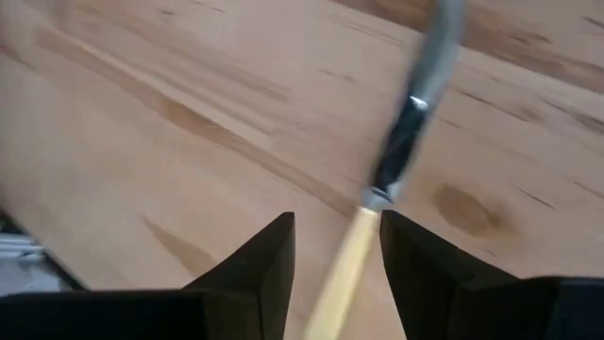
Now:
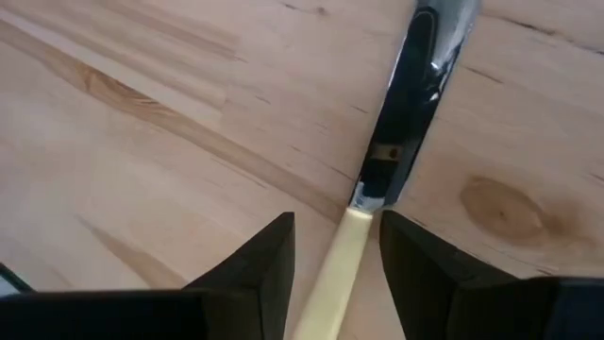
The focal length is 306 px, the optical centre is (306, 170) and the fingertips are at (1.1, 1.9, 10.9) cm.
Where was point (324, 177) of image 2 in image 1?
[342, 185]
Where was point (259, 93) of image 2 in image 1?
[301, 126]
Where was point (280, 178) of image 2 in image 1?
[311, 185]
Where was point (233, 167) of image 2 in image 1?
[277, 177]
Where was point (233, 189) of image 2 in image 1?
[276, 192]
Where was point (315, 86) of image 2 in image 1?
[342, 124]
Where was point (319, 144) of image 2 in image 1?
[341, 162]
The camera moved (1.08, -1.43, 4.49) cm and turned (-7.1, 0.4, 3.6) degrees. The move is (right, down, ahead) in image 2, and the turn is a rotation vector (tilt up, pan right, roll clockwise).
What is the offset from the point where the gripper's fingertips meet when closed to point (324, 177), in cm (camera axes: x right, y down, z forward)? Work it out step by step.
Match in image 1: (342, 185)
Lens distortion: small
With the camera's turn undone = (342, 185) rotated by (7.1, -0.4, -3.6) degrees = (340, 145)
Parallax in y = 145 − 177 = -32 px
Pixels from centre = 145 − 170 = -25 px
Depth = (focal length × move down − pixels from centre × move ahead) / parallax = (306 × (-1.43) − (-25) × 4.49) / (-32) = (-437.58 − (-112.25)) / (-32) = -325.33 / (-32) = 10.2 cm
Right of the camera = (x − centre x) × depth / focal length = (324 − 306) × 10.2 / 306 = 0.6 cm
Down from the camera = (y − centre y) × depth / focal length = (177 − 170) × 10.2 / 306 = 0.2 cm
From the fingertips = (right, down, depth) − fingertips = (0.6, 0.2, 10.2) − (1.1, 1.9, 10.9) = (-0.5, -1.7, -0.7) cm
Would closing now pinch that exact spot? maybe
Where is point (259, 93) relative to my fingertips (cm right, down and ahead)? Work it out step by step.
Match in image 1: (301, 126)
Lens distortion: small
With the camera's turn undone = (301, 126) rotated by (7.1, -0.4, -3.6) degrees = (295, 87)
Parallax in x = 295 − 259 = 36 px
Pixels from centre = 295 − 306 = -11 px
Depth = (focal length × move right − pixels from centre × move ahead) / parallax = (306 × 1.08 − (-11) × 4.49) / 36 = (330.48 − (-49.39)) / 36 = 379.87 / 36 = 10.6 cm
Right of the camera = (x − centre x) × depth / focal length = (259 − 306) × 10.6 / 306 = -1.6 cm
Down from the camera = (y − centre y) × depth / focal length = (93 − 170) × 10.6 / 306 = -2.7 cm
From the fingertips = (right, down, depth) − fingertips = (-1.6, -2.7, 10.6) − (1.1, 1.9, 10.9) = (-2.7, -4.6, -0.3) cm
Would closing now pinch that exact spot? no
